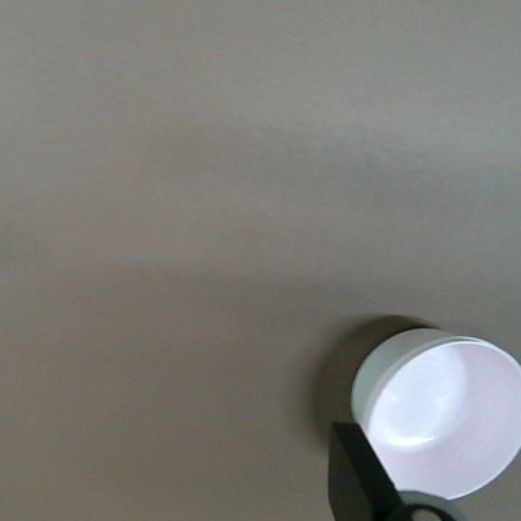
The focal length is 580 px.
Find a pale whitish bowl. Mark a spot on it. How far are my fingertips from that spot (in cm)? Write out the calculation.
Where the fingertips would meet: pixel (161, 454), depth ≈ 16.4 cm
Pale whitish bowl: pixel (446, 409), depth ≈ 40.5 cm
Forward = object depth − fingertip depth = 40.5 − 16.4 = 24.1 cm
Right of the fingertips ≈ 18.7 cm
Down from the fingertips ≈ 6.0 cm
Total distance = √(forward² + right² + down²) = √(24.1² + 18.7² + 6.0²) = 31.1 cm
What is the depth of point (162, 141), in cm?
35.6
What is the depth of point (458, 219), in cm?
39.7
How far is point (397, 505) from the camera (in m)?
0.114
